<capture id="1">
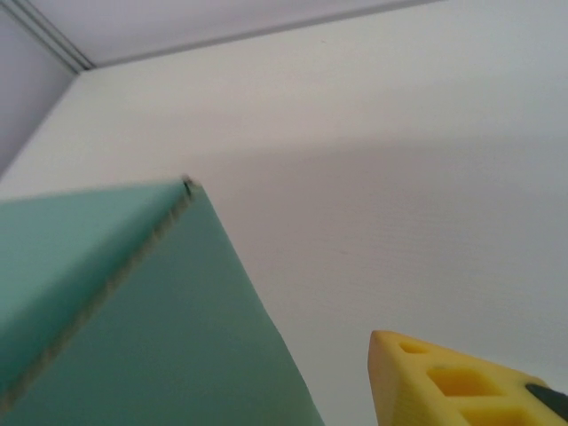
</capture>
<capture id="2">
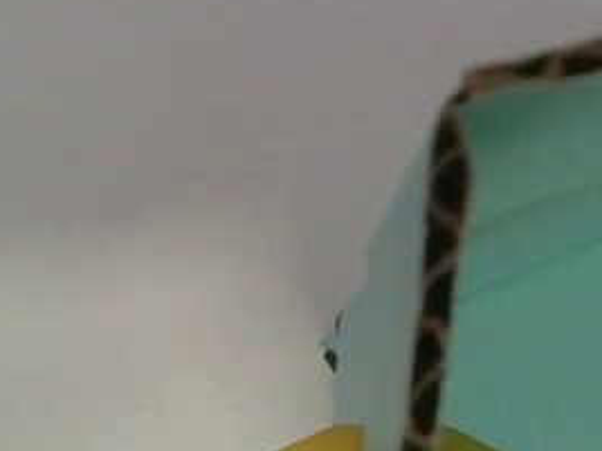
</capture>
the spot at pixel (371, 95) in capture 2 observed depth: 246 mm.
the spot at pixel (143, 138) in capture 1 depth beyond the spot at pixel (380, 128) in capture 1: 157 mm.
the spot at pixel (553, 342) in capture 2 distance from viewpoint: 233 mm.
